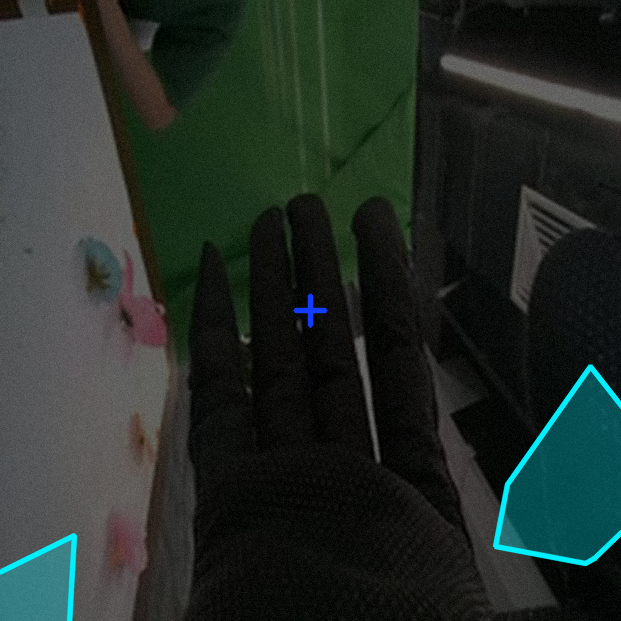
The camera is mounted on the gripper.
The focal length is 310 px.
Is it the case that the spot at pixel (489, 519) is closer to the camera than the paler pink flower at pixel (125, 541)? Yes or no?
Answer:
no
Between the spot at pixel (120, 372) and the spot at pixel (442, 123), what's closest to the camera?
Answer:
the spot at pixel (120, 372)
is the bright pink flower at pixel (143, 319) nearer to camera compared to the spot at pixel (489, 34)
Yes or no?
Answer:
yes
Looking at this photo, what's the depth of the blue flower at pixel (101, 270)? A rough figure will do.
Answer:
about 0.3 m
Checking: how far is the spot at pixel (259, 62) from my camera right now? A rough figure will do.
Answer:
about 1.4 m
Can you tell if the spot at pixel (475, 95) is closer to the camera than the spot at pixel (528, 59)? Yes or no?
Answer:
no
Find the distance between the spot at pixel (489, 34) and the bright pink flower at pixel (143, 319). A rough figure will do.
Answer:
about 2.7 m
